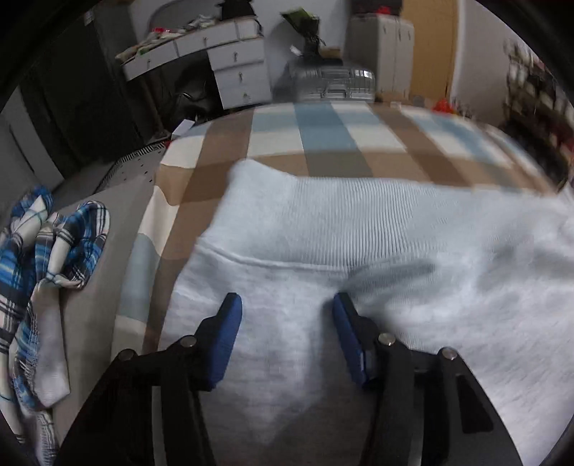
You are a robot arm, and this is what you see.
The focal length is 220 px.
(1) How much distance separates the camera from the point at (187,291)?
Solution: Approx. 4.6 inches.
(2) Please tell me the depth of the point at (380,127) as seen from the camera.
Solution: Approx. 9.4 inches.
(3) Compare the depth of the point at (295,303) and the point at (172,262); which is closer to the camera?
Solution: The point at (295,303).
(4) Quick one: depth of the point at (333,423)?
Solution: Approx. 3.0 inches.
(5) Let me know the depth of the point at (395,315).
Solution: Approx. 3.6 inches.
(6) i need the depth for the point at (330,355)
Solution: Approx. 3.8 inches.
